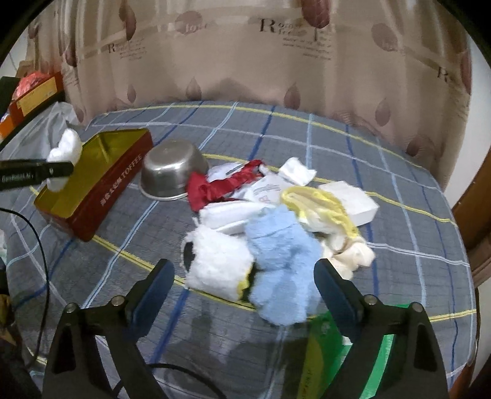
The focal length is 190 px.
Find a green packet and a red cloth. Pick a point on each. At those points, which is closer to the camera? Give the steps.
Green packet: pixel (328, 348), depth: about 9.8 cm
Red cloth: pixel (202, 193), depth: about 21.6 cm
Depths: 9.8 < 21.6
Answer: green packet
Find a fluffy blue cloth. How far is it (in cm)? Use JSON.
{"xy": [285, 252], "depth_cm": 15.2}
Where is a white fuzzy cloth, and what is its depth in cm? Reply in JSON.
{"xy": [220, 268], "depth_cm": 14.7}
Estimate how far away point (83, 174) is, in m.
0.298
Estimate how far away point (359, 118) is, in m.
0.417
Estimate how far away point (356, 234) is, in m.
0.178
